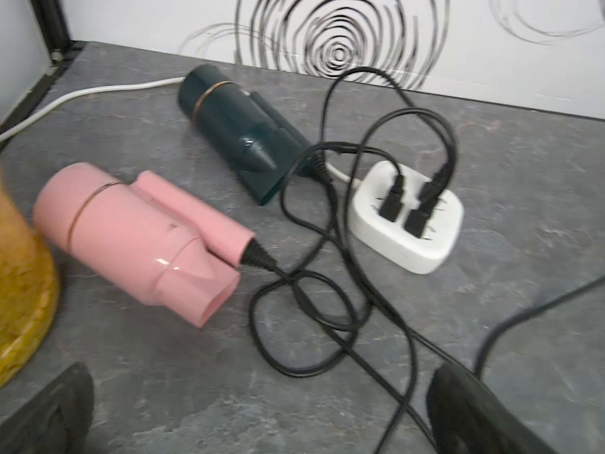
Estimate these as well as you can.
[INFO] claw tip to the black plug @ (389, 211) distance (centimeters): 26.8
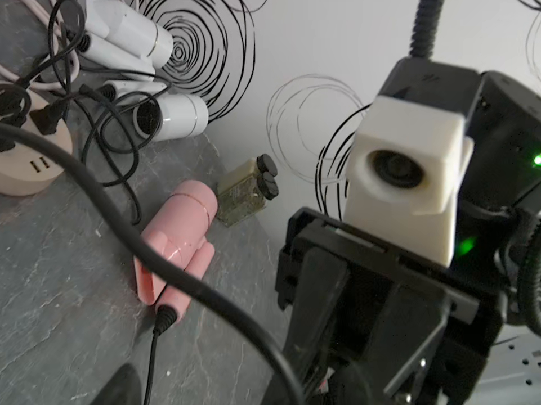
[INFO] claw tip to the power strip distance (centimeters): 33.6
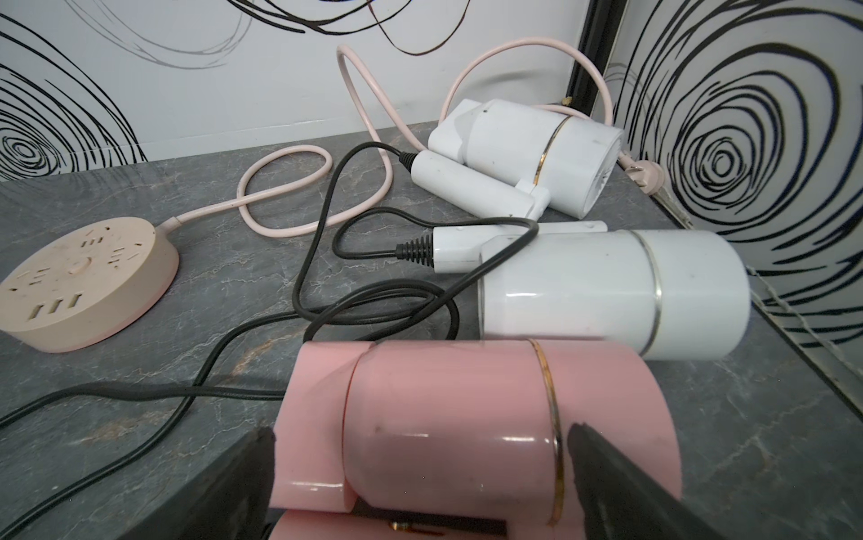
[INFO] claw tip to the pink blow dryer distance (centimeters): 2.0
